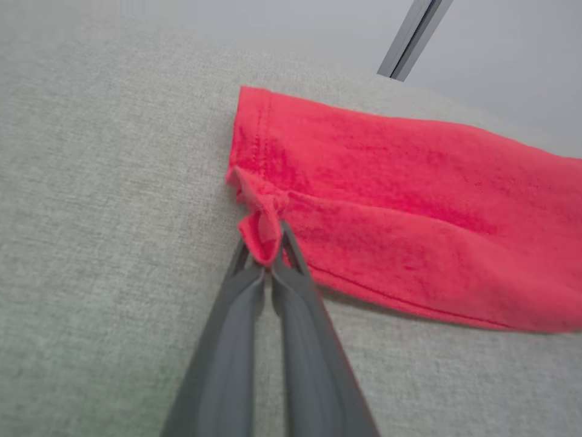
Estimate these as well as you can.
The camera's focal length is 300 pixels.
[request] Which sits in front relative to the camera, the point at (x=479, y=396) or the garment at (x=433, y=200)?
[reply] the point at (x=479, y=396)
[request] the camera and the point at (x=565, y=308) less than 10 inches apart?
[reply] yes
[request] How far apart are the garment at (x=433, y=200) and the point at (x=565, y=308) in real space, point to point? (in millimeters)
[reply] 77 millimeters
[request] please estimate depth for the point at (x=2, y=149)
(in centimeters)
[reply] 12.3 centimeters
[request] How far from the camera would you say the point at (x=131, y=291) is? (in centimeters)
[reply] 10.4 centimeters
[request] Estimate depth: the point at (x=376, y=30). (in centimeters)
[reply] 56.1 centimeters
